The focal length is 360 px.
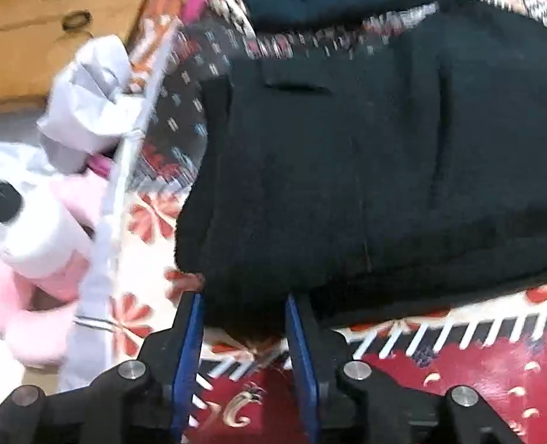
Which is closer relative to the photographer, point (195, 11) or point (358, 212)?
point (358, 212)

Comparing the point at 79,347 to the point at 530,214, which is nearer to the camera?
the point at 530,214

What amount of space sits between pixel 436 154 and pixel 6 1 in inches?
27.17

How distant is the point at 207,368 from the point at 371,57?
223 mm

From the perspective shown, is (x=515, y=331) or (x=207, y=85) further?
(x=207, y=85)

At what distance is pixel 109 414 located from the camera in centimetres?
6.1

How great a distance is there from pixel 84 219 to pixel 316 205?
0.854ft

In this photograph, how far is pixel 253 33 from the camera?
346mm

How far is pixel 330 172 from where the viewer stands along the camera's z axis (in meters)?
0.15

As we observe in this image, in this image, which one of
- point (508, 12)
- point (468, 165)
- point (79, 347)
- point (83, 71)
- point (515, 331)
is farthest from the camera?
point (83, 71)

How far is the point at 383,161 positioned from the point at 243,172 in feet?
0.20

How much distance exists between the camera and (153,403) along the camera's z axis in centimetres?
7.1

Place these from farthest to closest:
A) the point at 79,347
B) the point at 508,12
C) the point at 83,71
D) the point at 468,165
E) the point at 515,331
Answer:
the point at 83,71 > the point at 508,12 > the point at 79,347 > the point at 468,165 > the point at 515,331

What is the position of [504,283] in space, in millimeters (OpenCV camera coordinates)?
(90, 24, 118)

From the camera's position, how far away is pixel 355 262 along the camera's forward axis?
0.12 metres

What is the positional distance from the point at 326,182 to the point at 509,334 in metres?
0.10

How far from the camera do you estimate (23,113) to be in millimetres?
374

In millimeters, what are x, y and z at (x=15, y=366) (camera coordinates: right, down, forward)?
(-242, 142, 258)

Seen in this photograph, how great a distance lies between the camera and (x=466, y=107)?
166 millimetres

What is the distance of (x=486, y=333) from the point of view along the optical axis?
0.11 meters

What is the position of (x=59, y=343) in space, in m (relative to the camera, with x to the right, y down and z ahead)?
(-0.176, 0.103, 0.250)

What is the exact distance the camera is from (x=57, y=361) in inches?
9.84
